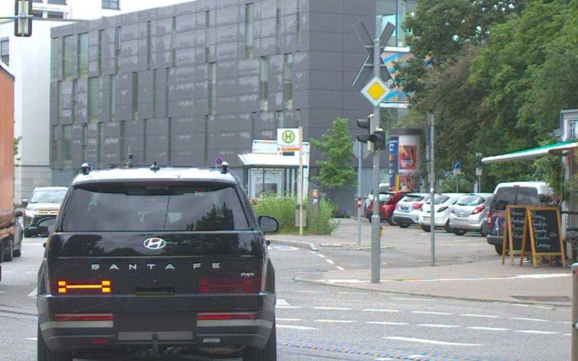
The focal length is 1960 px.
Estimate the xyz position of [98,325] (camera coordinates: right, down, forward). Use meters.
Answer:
(-1.39, 1.05, 14.26)

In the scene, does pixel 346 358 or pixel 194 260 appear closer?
pixel 194 260

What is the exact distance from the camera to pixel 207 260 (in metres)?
14.3

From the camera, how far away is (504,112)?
78.0 metres

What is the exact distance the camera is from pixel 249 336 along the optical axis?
1431 cm

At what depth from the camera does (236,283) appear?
14.4 m

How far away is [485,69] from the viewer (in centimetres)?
7838

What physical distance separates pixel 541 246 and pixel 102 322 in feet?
87.6

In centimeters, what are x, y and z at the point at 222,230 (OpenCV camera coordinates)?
(-48, 36, 1437)

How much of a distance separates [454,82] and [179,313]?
66413 mm

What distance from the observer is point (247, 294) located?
1434 centimetres

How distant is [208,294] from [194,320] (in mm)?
219

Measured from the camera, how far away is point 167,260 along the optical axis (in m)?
14.3

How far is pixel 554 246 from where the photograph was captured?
39719 millimetres

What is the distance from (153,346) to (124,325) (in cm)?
30

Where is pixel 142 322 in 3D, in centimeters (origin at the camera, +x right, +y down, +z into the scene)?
(-107, 103, 1427)

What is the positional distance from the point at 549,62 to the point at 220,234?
2163 inches

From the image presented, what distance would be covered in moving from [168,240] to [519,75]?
55.4 m

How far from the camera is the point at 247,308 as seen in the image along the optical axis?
571 inches
